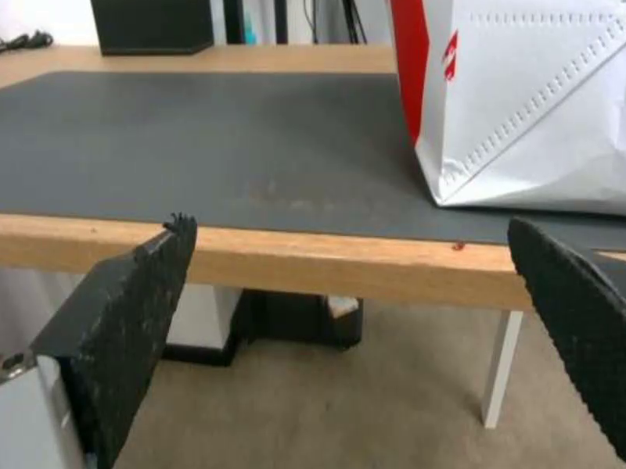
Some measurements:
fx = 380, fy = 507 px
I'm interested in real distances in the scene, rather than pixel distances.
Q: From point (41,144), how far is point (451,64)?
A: 17.1 in
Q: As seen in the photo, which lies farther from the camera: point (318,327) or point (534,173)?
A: Point (318,327)
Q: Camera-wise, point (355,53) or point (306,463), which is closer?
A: Point (355,53)
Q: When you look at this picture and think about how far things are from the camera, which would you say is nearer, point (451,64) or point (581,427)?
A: Point (451,64)
